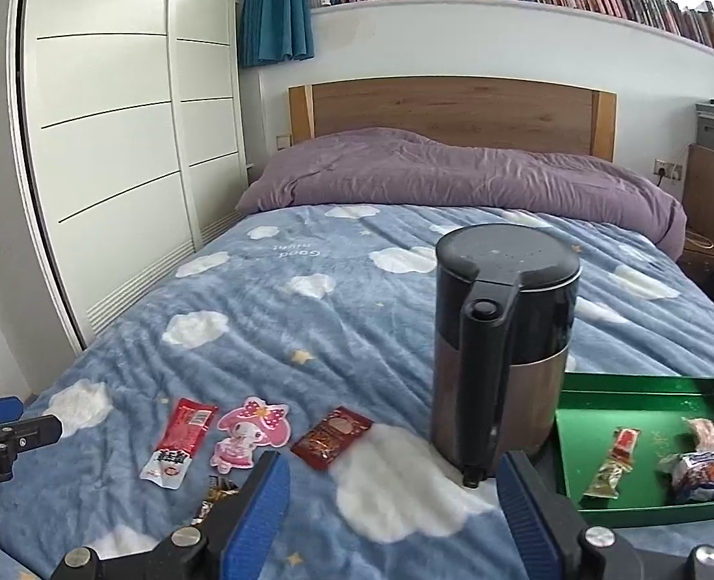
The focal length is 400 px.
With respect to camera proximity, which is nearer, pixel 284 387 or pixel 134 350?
pixel 284 387

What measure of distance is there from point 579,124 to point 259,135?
1.59 m

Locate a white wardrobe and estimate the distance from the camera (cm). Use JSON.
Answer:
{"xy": [105, 144], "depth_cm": 107.7}

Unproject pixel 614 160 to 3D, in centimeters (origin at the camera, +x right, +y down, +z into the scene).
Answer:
(120.6, -68.0, 157.5)

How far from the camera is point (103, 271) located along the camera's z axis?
1.13 m

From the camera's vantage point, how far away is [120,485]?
395 mm

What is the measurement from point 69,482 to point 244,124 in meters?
1.97

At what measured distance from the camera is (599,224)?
1108mm

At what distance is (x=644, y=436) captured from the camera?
0.38 meters

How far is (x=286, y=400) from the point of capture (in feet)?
1.65

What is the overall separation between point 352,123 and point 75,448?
1.76 metres

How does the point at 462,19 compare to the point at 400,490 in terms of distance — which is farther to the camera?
the point at 462,19

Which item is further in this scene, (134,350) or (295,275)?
(295,275)

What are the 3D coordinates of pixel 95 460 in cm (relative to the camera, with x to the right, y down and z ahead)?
(-37.5, 21.8, 43.7)

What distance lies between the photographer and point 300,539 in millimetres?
328

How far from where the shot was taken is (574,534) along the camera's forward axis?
0.07 metres

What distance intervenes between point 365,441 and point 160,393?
33.7cm

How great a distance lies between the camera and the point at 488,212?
1180mm
